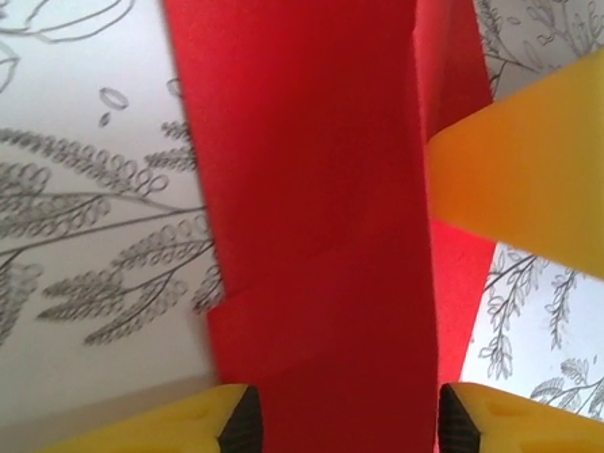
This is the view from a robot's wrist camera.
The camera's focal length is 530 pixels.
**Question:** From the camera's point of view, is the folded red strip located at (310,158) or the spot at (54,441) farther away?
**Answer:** the folded red strip located at (310,158)

